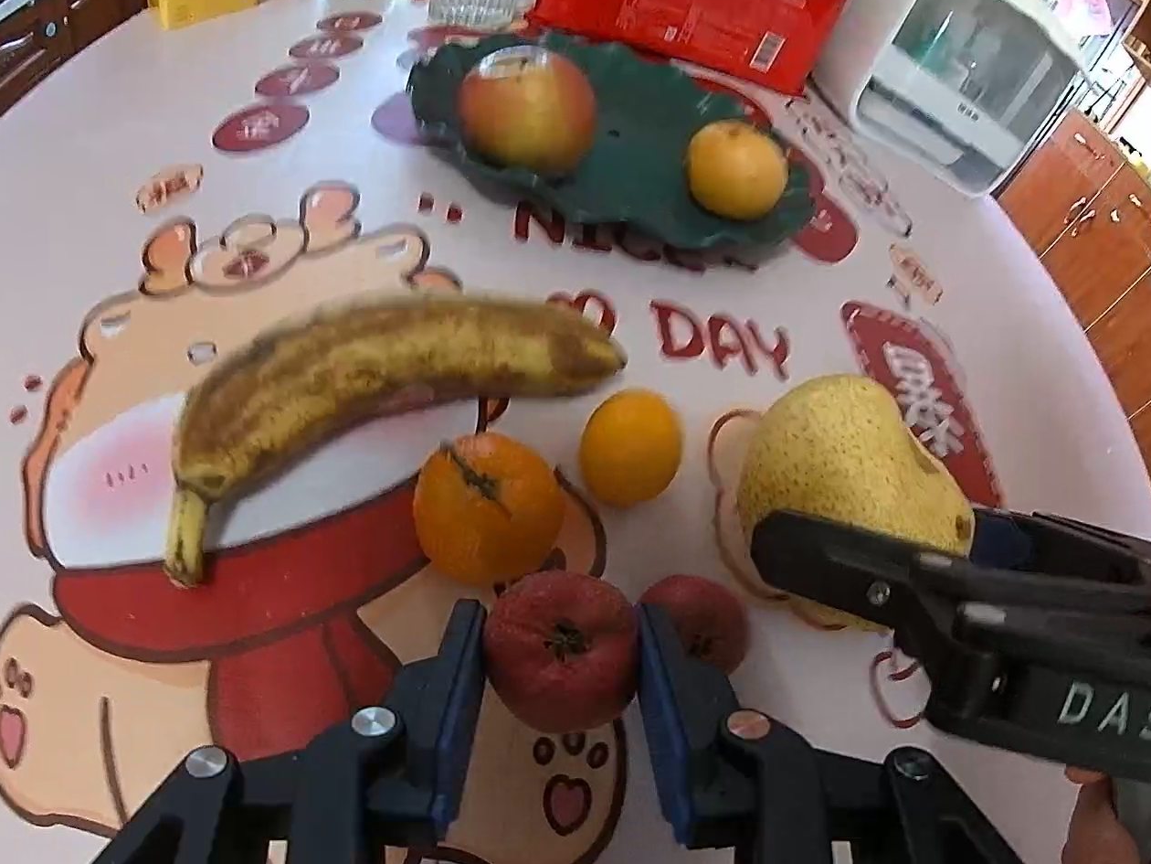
Input: A rangefinder aimed at the small red apple at (559, 666) accidentally measured the red-yellow apple at (526, 108) instead. Is the resulting reading for the small red apple at (559, 666) too high or too low?
Output: Too high.
Input: Would a robot be mistaken if it reported that the small red apple at (559, 666) appears left of the spotted banana at (372, 377) in the camera image?
Output: Yes.
Input: If I flick the spotted banana at (372, 377) sideways toward whichever left-or-right border of the image is closest, does it go left or right?
Output: Left.
Input: If an ultrasonic sensor beside the lens pinged both, which echo would return last: the small red apple at (559, 666) or the spotted banana at (372, 377)?
Output: The spotted banana.
